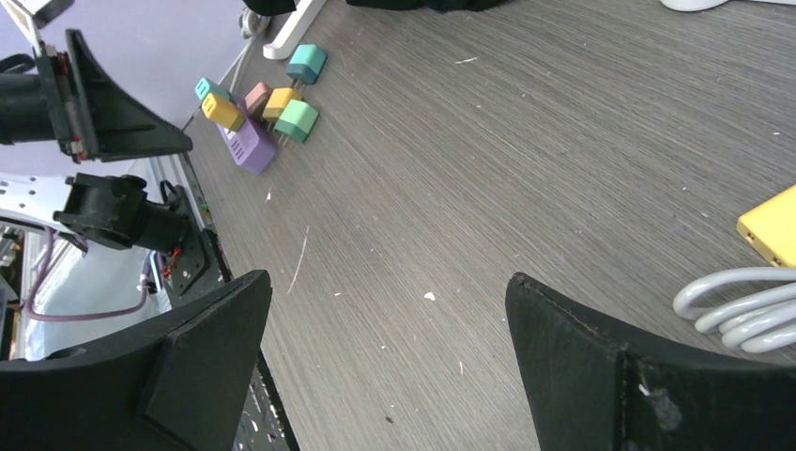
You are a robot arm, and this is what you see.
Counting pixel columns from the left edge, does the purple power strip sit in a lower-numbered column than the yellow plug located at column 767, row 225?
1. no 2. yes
2
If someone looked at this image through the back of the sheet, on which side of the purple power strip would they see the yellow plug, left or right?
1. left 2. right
1
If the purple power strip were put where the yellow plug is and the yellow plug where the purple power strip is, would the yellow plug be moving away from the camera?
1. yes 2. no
1
